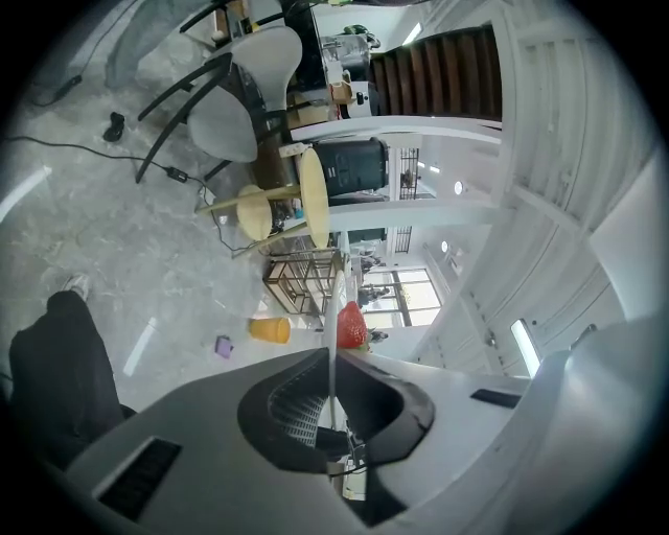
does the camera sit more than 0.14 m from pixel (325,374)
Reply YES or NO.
NO
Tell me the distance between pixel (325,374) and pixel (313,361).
0.019 m
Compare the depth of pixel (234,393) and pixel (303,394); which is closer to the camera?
pixel (234,393)
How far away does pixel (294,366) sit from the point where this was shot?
0.073 m
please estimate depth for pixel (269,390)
0.053 m
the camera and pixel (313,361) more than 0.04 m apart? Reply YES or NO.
YES
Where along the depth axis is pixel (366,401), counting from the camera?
0.068 m
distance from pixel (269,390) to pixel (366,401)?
0.051 m
